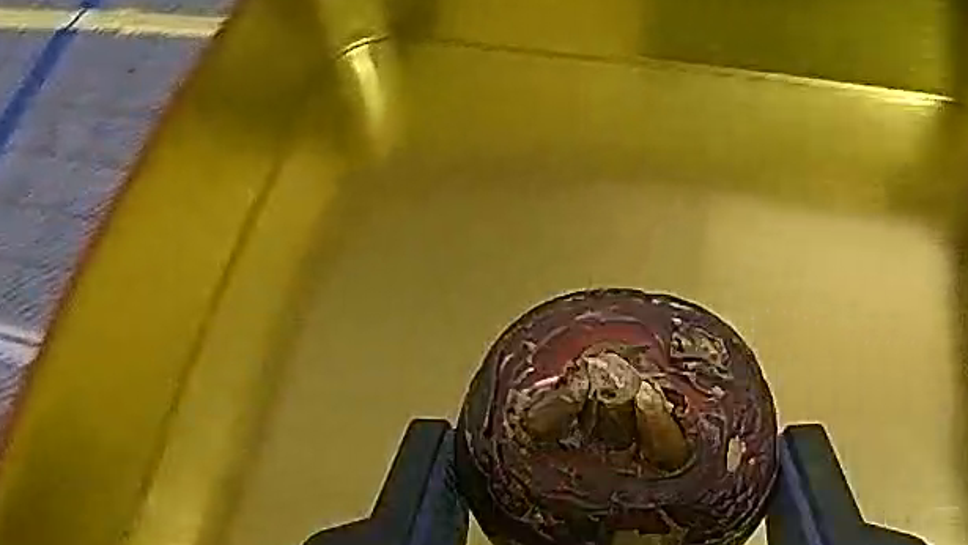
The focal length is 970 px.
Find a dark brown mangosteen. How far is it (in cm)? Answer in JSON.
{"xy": [617, 462], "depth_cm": 10.5}
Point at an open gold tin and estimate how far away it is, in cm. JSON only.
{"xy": [295, 139], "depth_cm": 22.0}
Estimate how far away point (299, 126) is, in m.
0.221
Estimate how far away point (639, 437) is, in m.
0.105
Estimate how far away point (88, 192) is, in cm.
22.4
